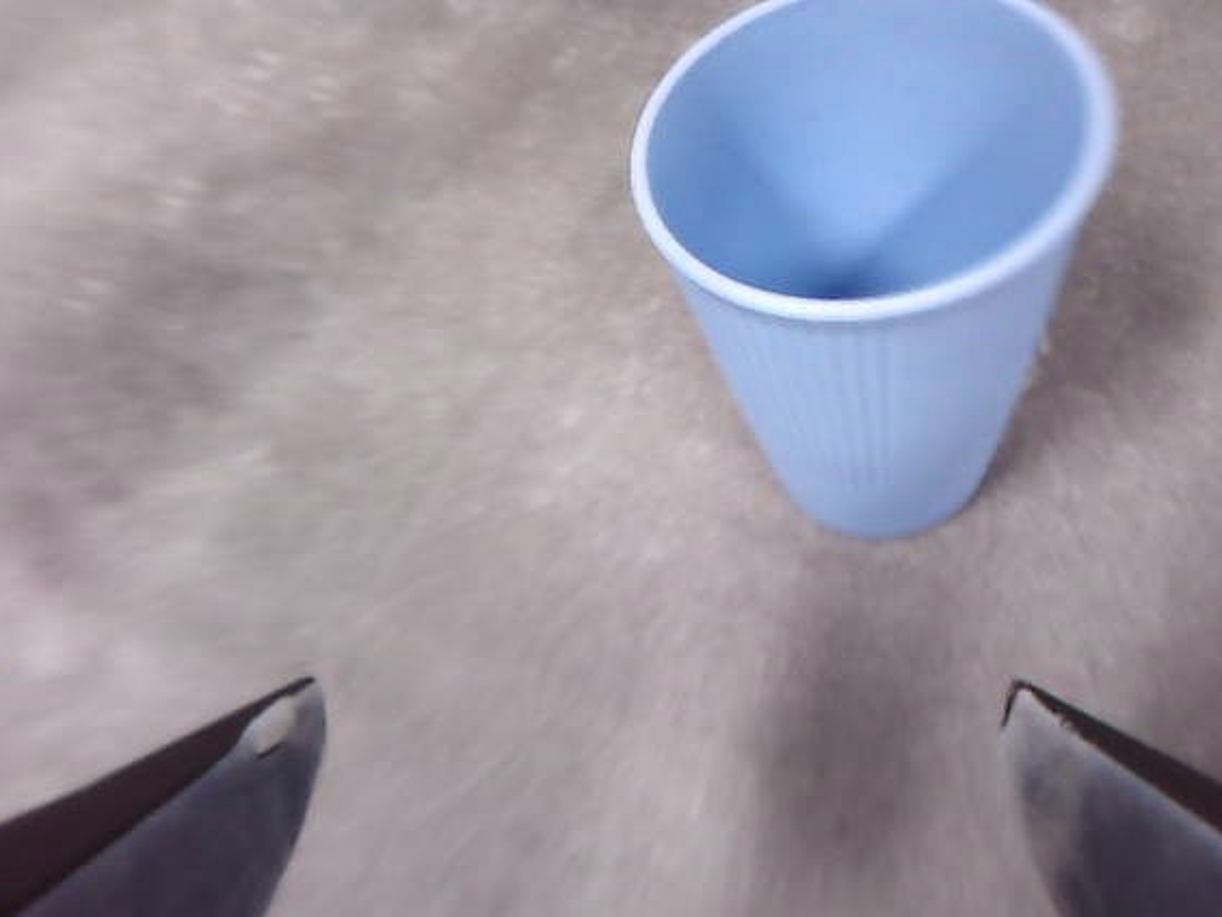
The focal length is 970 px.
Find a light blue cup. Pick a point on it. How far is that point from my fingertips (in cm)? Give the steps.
Where the fingertips would meet: at (667, 703), depth ≈ 13.4 cm
Light blue cup: at (870, 178), depth ≈ 21.3 cm
Forward = object depth - fingertip depth = 21.3 - 13.4 = 7.9 cm
Right of the fingertips ≈ 4.4 cm
Down from the fingertips ≈ -9.9 cm
Total distance = sqrt(forward^2 + right^2 + down^2) = sqrt(7.9^2 + 4.4^2 + (-9.9)^2) = 13.4 cm
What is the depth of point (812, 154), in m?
0.209
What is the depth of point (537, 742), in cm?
24.5
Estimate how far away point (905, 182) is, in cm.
21.1
